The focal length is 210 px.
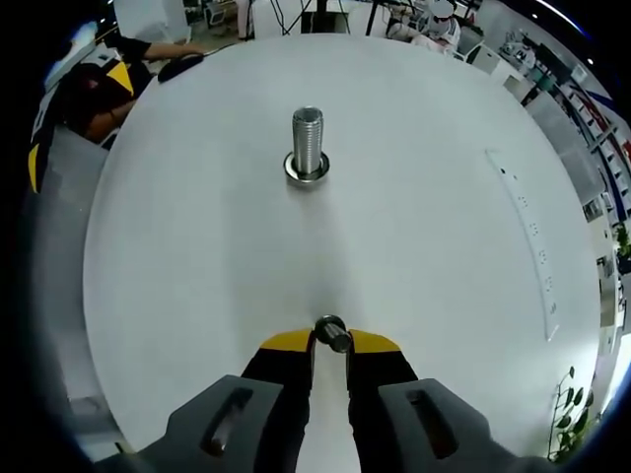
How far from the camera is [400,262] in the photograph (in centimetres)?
15.0

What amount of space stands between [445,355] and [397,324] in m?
0.05

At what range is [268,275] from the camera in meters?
0.14

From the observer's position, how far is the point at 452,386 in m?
0.12

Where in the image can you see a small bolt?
[334,334]

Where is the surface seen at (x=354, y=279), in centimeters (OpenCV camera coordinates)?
(2.2, 2.8, 14.5)

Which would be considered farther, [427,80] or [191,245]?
[427,80]

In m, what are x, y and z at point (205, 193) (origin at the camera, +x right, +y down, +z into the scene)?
(-0.103, -0.041, 0.159)

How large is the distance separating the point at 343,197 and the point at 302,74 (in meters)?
0.22

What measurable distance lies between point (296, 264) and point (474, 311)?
15.9 cm

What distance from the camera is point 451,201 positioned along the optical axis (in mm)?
172

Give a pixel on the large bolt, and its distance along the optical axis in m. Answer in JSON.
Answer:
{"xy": [308, 145], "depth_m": 0.123}

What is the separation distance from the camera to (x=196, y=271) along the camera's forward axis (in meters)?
0.14

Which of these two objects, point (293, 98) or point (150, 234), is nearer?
point (150, 234)

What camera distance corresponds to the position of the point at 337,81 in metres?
0.23

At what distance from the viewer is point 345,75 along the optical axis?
23.3 cm

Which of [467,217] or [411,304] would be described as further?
[467,217]

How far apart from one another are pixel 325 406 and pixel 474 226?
8.05 inches

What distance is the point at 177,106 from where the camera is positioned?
20.3 centimetres
